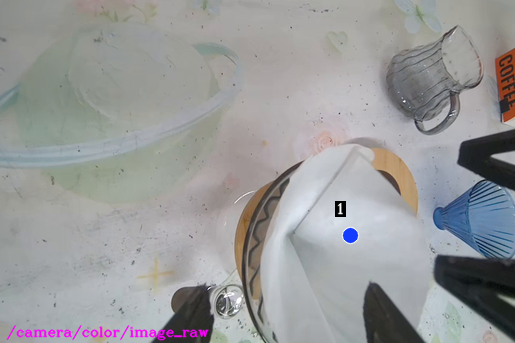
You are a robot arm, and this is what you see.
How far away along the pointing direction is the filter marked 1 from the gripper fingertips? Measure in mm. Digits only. 72
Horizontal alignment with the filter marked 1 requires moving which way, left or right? right
